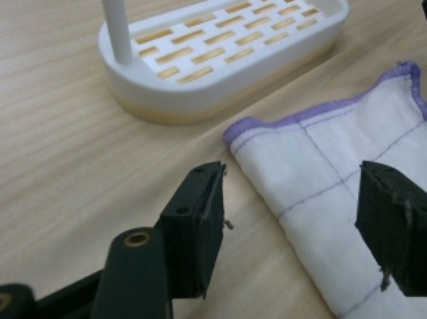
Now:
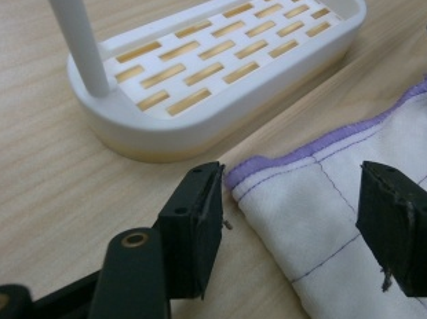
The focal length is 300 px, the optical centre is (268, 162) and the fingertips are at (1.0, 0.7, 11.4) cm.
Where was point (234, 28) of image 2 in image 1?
[235, 21]
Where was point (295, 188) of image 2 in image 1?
[283, 144]
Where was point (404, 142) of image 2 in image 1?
[377, 114]
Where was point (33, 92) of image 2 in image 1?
[65, 66]
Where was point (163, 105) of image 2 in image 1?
[174, 77]
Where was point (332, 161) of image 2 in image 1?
[315, 128]
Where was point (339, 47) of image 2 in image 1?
[324, 39]
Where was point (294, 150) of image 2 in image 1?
[283, 118]
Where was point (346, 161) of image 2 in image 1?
[327, 128]
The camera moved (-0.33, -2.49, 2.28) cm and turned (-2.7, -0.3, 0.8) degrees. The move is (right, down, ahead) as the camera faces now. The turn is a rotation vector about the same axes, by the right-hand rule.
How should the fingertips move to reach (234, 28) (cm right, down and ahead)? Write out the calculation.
Same point in image 1: (235, 21)
Lens distortion: small
Corrected for the turn = (235, 21) rotated by (2.7, 0.3, -0.8) degrees = (234, 4)
Shift in y = 4 - 28 = -24 px
Pixels from centre = 4 - 162 = -158 px
Depth = (focal length * move down - pixels from centre * move ahead) / shift = (300 * (-2.49) - (-158) * 2.28) / (-24) = (-747 - (-360.24)) / (-24) = -386.76 / (-24) = 16.1 cm
Right of the camera = (x - centre x) * depth / focal length = (234 - 268) * 16.1 / 300 = -1.8 cm
Down from the camera = (y - centre y) * depth / focal length = (28 - 162) * 16.1 / 300 = -7.2 cm
Offset = (right, down, depth) - fingertips = (-1.8, -7.2, 16.1) - (1.0, 0.7, 11.4) = (-2.8, -7.9, 4.7) cm
If I closed now, would that point be between the fingertips? no
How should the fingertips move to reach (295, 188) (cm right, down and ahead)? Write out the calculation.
Same point in image 1: (283, 144)
Lens distortion: small
Corrected for the turn = (283, 144) rotated by (2.7, 0.3, -0.8) degrees = (284, 130)
Shift in y = 130 - 188 = -58 px
Pixels from centre = 130 - 162 = -32 px
Depth = (focal length * move down - pixels from centre * move ahead) / shift = (300 * (-2.49) - (-32) * 2.28) / (-58) = (-747 - (-72.96)) / (-58) = -674.04 / (-58) = 11.6 cm
Right of the camera = (x - centre x) * depth / focal length = (295 - 268) * 11.6 / 300 = 1.0 cm
Down from the camera = (y - centre y) * depth / focal length = (188 - 162) * 11.6 / 300 = 1.0 cm
Offset = (right, down, depth) - fingertips = (1.0, 1.0, 11.6) - (1.0, 0.7, 11.4) = (0.0, 0.3, 0.2) cm
If I closed now, would that point be between the fingertips? yes
